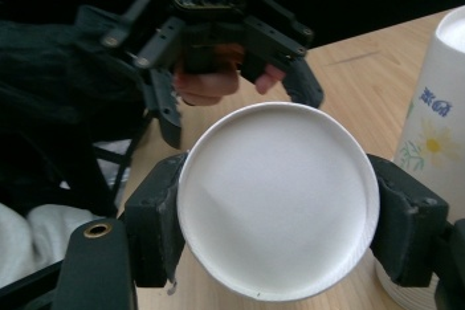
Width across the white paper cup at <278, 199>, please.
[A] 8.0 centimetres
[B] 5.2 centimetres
[B] 5.2 centimetres
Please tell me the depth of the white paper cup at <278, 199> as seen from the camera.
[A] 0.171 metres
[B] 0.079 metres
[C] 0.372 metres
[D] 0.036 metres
[B] 0.079 metres
